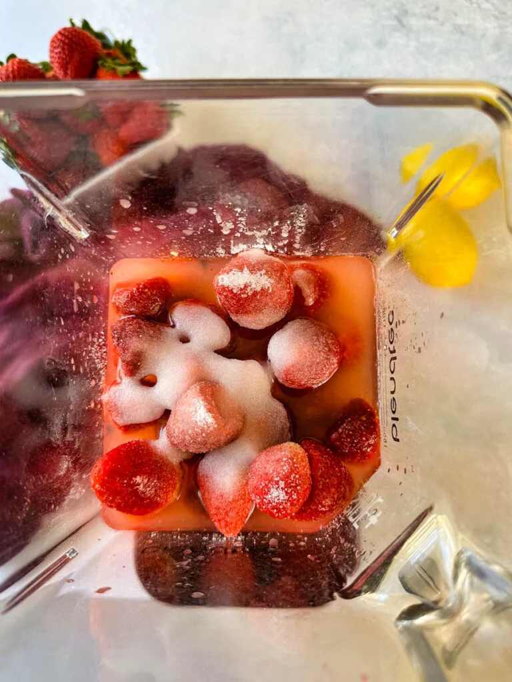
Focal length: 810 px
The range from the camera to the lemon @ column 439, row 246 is 50.0 cm.
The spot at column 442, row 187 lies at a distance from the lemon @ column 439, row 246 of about 3.7 cm.
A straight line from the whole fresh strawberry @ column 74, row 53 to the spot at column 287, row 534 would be 33.3 cm long.
